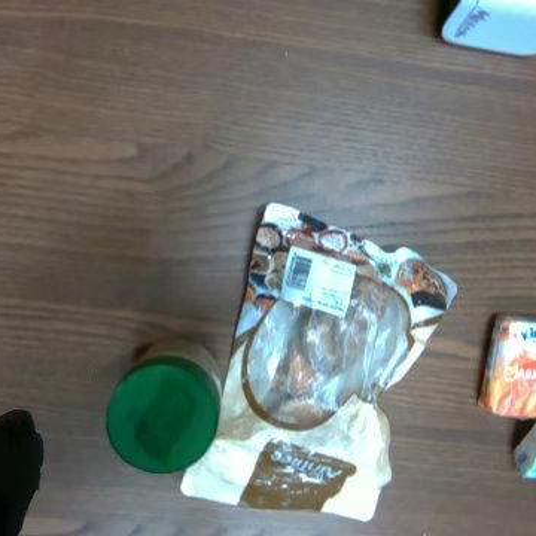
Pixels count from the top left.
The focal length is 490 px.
For the green lid at column 166, row 399, the width is 2.5 in.
